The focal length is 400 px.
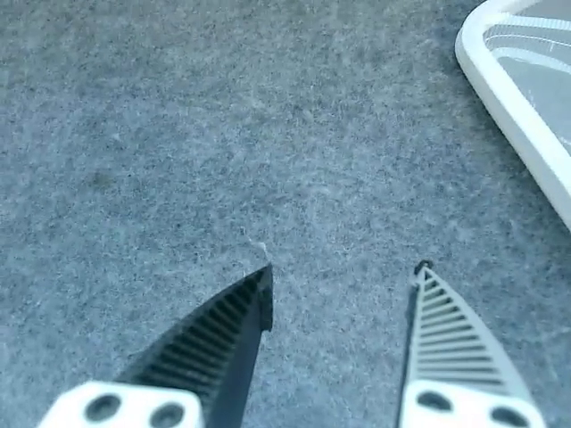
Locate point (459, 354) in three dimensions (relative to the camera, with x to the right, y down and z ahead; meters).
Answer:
(0.037, 0.029, 0.085)

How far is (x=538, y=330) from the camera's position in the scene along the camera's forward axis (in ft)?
0.618

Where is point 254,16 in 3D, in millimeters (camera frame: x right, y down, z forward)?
(-18, -118, 241)

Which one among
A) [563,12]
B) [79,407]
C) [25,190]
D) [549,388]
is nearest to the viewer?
[79,407]

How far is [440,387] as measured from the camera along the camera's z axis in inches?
2.92

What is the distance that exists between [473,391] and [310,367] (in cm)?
13.6

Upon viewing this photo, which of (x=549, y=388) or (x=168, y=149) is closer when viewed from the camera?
(x=549, y=388)

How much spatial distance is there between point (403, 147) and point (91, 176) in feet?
0.588

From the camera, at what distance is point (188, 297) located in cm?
21.7

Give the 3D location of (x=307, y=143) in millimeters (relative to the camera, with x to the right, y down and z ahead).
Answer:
(12, -39, 221)

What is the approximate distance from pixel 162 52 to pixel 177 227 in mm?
110

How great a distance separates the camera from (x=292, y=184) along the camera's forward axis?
21.8 centimetres

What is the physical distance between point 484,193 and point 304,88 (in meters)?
0.109

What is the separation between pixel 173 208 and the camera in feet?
0.749

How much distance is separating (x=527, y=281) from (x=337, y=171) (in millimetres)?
105

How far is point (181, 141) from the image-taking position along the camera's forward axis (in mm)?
235

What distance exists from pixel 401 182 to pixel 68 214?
0.623 feet

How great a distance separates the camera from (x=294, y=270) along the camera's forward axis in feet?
0.690

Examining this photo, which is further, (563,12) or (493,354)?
(563,12)

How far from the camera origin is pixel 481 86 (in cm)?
20.4

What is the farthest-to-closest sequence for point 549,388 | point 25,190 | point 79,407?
point 25,190 → point 549,388 → point 79,407

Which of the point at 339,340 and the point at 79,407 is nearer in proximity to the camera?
the point at 79,407

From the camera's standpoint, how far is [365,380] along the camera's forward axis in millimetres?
195
